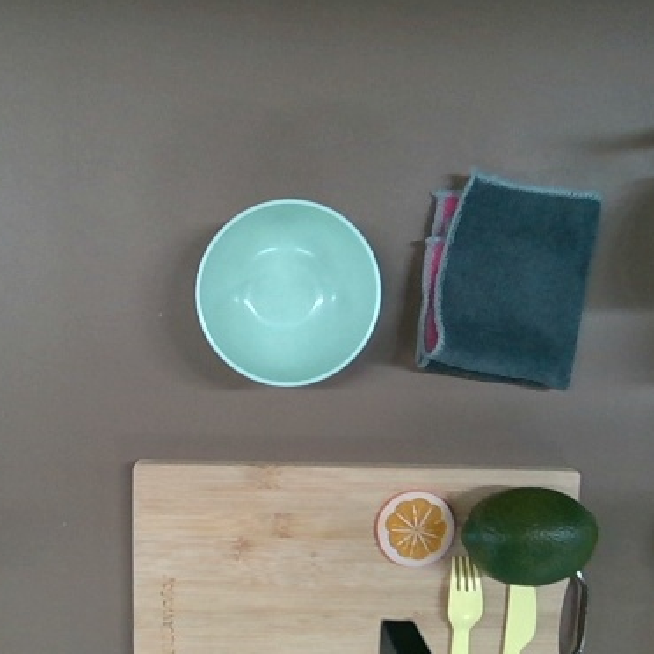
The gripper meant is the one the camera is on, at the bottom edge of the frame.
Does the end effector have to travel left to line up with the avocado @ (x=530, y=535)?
nope
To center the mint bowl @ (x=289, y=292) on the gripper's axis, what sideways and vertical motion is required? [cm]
Shift 5.5 centimetres right and 9.1 centimetres up.
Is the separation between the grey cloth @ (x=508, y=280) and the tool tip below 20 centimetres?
nope
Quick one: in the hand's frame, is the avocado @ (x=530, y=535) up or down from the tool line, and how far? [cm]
Move 6.8 centimetres down.
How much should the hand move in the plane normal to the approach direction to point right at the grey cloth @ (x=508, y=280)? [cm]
Go 20.7 centimetres right and 9.9 centimetres up.
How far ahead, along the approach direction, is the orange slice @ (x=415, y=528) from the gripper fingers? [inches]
12.8 inches ahead.
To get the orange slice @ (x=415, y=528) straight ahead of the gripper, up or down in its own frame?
Move the gripper down.
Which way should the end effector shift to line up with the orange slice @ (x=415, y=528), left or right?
Pretty sure it's right.
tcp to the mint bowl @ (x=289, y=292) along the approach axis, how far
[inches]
Something like 12.9 inches.
